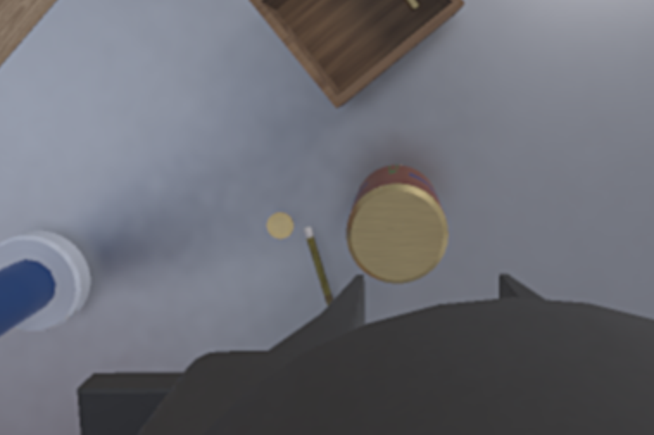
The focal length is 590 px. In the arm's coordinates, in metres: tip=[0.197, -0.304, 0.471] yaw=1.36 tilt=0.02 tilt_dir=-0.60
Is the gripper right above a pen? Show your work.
Pen: pixel (318, 264)
Where the gripper would land: (404, 146)
Error right in the image ≈ -0.079 m
Error up in the image ≈ -0.106 m
Image right, in the arm's axes = (cos(yaw), sin(yaw)) = (cos(1.36), sin(1.36)) = (0.209, 0.978)
Image up, in the arm's axes = (-sin(yaw), cos(yaw)) = (-0.978, 0.209)
Move = error right * image right + error up * image up = -0.079 * (0.209, 0.978) + (-0.106) * (-0.978, 0.209) = (0.087, -0.099) m
Goal = tip + move = (0.197, -0.304) + (0.087, -0.099) = (0.284, -0.403) m
Length of the move = sqrt(0.087^2 + (-0.099)^2) = 0.132 m
Lined up (within 0.02 m)? 0.132 >= 0.02, so no
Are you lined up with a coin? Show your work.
Coin: pixel (280, 225)
Where the gripper would land: (404, 146)
Error right in the image ≈ -0.113 m
Error up in the image ≈ -0.070 m
Image right, in the arm's axes = (cos(yaw), sin(yaw)) = (cos(1.36), sin(1.36)) = (0.209, 0.978)
Image up, in the arm's axes = (-sin(yaw), cos(yaw)) = (-0.978, 0.209)
Move = error right * image right + error up * image up = -0.113 * (0.209, 0.978) + (-0.070) * (-0.978, 0.209) = (0.045, -0.125) m
Goal = tip + move = (0.197, -0.304) + (0.045, -0.125) = (0.242, -0.429) m
Length of the move = sqrt(0.045^2 + (-0.125)^2) = 0.133 m
Lined up (within 0.02 m)? 0.133 >= 0.02, so no
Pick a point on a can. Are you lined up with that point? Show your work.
Can: pixel (397, 225)
Where the gripper would land: (404, 146)
Error right in the image ≈ -0.007 m
Error up in the image ≈ -0.044 m
Image right, in the arm's axes = (cos(yaw), sin(yaw)) = (cos(1.36), sin(1.36)) = (0.209, 0.978)
Image up, in the arm's axes = (-sin(yaw), cos(yaw)) = (-0.978, 0.209)
Move = error right * image right + error up * image up = -0.007 * (0.209, 0.978) + (-0.044) * (-0.978, 0.209) = (0.042, -0.016) m
Goal = tip + move = (0.197, -0.304) + (0.042, -0.016) = (0.239, -0.320) m
Length of the move = sqrt(0.042^2 + (-0.016)^2) = 0.045 m
Lined up (within 0.02 m)? 0.045 >= 0.02, so no
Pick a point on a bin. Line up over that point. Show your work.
Bin: pixel (356, 0)
Where the gripper would land: (404, 146)
Error right in the image ≈ -0.040 m
Error up in the image ≈ 0.126 m
Image right, in the arm's axes = (cos(yaw), sin(yaw)) = (cos(1.36), sin(1.36)) = (0.209, 0.978)
Image up, in the arm's axes = (-sin(yaw), cos(yaw)) = (-0.978, 0.209)
Move = error right * image right + error up * image up = -0.040 * (0.209, 0.978) + 0.126 * (-0.978, 0.209) = (-0.132, -0.013) m
Goal = tip + move = (0.197, -0.304) + (-0.132, -0.013) = (0.065, -0.317) m
Length of the move = sqrt((-0.132)^2 + (-0.013)^2) = 0.133 m
Lined up before moving (within 0.02 m)? 0.133 >= 0.02, so no
